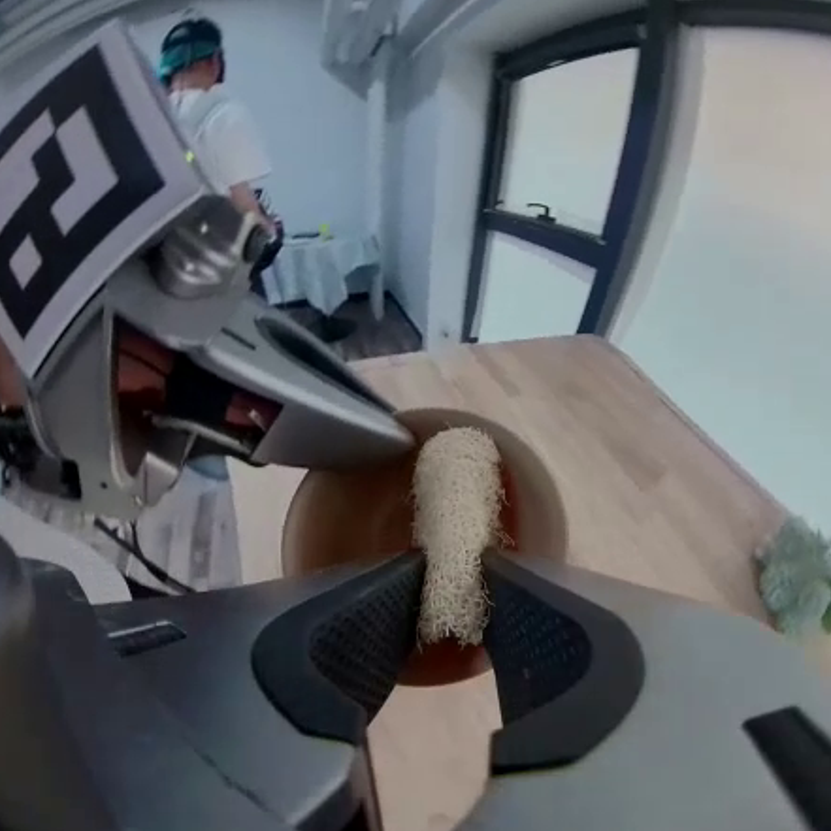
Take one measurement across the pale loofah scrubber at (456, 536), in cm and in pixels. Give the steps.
Actual size ≈ 3.7 cm
Opposite edges: (413, 536), (504, 536)
Apparent size = 504 - 413 = 91 px
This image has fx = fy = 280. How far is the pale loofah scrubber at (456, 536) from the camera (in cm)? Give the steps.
Depth = focal length × actual size / apparent size = 280 × 3.7 / 91 = 11.4 cm
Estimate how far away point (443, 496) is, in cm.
11.2
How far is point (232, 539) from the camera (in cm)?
84.6
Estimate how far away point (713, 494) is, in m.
0.311
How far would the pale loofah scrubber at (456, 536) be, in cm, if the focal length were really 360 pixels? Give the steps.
Depth = focal length × actual size / apparent size = 360 × 3.7 / 91 = 14.6 cm
